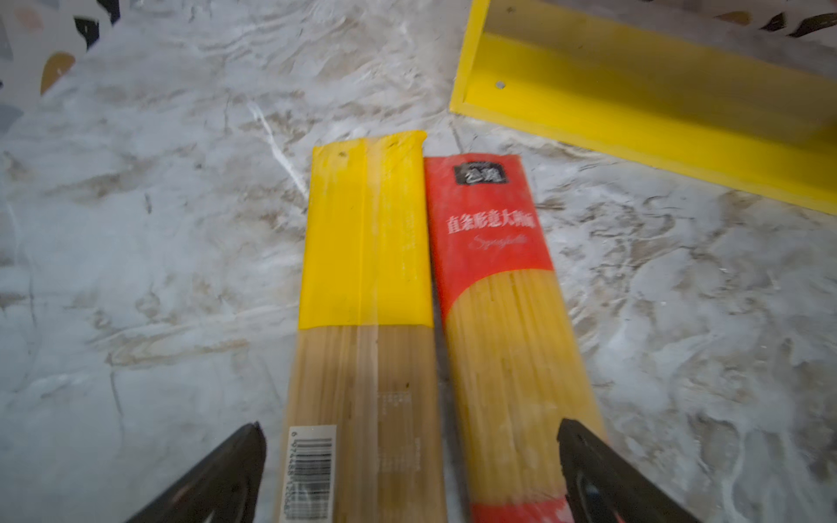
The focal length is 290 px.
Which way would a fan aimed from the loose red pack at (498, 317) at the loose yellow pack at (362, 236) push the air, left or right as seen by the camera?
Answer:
left
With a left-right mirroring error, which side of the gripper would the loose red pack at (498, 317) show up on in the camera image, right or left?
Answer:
left
